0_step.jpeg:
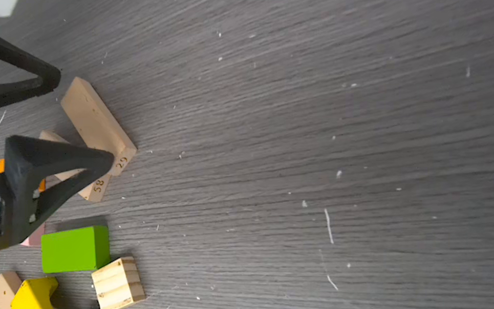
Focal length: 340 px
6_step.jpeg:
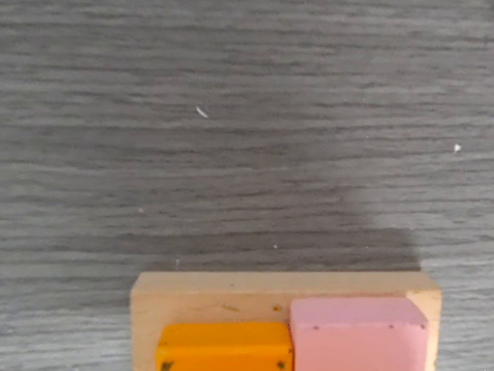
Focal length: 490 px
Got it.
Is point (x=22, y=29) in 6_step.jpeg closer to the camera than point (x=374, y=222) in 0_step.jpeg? Yes
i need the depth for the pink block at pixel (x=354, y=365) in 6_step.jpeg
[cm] 10.1cm
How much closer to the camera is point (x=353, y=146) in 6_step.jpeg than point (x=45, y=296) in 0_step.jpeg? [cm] 9.9cm
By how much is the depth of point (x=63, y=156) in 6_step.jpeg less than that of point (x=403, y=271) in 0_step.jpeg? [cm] 4.5cm
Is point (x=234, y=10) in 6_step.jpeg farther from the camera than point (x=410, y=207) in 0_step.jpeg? No
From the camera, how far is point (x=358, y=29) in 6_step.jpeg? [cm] 12.1cm
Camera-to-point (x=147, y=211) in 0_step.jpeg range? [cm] 22.4cm
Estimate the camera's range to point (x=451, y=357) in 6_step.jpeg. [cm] 13.3cm
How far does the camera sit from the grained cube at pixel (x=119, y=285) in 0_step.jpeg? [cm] 20.6cm
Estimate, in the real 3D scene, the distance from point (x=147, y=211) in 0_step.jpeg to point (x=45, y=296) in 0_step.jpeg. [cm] 10.4cm
